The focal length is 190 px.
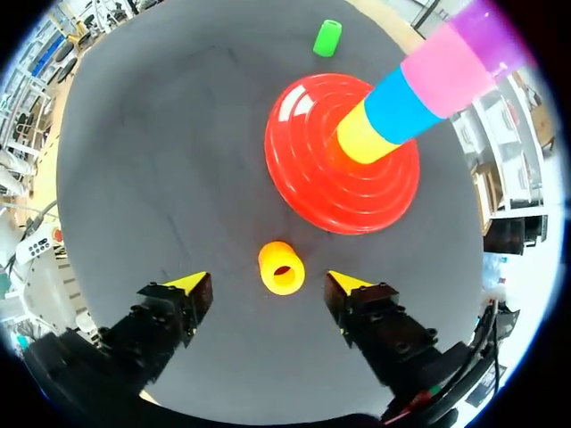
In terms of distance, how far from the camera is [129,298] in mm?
153

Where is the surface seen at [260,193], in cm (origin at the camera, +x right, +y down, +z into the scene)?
(-1.3, -1.3, 16.7)

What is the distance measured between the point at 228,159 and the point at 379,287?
6.11 inches

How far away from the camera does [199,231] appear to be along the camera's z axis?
162mm

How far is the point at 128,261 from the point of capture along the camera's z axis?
155mm

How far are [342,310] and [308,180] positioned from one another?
10.0 centimetres

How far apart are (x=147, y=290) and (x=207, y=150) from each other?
13.7cm

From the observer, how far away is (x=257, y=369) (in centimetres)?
15.8

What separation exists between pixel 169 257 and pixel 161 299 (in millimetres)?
114

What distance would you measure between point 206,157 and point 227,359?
0.219m

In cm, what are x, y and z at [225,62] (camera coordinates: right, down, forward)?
(-6.1, -17.6, 17.2)

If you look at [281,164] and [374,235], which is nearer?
[281,164]

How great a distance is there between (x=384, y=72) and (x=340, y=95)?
0.134 meters

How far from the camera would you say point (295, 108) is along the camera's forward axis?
15.0cm

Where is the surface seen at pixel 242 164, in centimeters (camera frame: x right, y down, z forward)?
(-3.0, -4.0, 16.7)

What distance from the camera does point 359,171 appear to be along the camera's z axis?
0.149 meters

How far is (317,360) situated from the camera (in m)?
0.162

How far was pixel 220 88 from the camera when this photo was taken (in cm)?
17.0

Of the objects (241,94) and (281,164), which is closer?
(281,164)

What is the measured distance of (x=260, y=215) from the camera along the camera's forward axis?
16.6 cm
